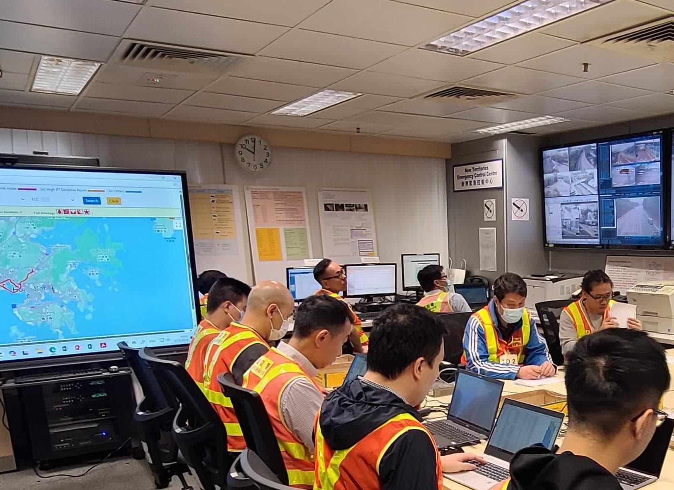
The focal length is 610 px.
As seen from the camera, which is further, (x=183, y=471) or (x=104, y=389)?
(x=104, y=389)

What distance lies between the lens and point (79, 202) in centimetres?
488

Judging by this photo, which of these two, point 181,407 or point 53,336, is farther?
point 53,336

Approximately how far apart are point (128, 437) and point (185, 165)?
2527 millimetres

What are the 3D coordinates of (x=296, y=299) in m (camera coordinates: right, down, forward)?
(-0.32, 0.56, 6.20)

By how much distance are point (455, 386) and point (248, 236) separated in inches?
159

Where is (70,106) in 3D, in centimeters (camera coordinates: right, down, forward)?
(-193, -101, 558)

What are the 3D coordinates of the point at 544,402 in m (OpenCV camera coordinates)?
(0.97, 0.74, 2.66)

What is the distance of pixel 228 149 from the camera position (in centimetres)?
636

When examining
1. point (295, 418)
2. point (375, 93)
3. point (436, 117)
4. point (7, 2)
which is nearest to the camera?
point (295, 418)

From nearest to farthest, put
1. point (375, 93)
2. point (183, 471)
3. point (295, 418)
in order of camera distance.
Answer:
point (295, 418), point (183, 471), point (375, 93)

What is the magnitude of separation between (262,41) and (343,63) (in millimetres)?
536

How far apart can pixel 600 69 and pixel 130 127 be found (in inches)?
157

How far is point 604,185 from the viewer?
5.70 m

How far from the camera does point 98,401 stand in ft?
15.7

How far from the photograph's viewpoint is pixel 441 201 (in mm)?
7293

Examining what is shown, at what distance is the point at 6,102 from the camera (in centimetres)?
545

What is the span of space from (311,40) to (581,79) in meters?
1.84

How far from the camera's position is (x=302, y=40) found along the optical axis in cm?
343

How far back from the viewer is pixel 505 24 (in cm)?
310

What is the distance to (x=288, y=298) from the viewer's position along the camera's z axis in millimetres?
3238

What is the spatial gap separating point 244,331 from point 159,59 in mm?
1822

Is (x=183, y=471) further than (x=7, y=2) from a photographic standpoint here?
Yes
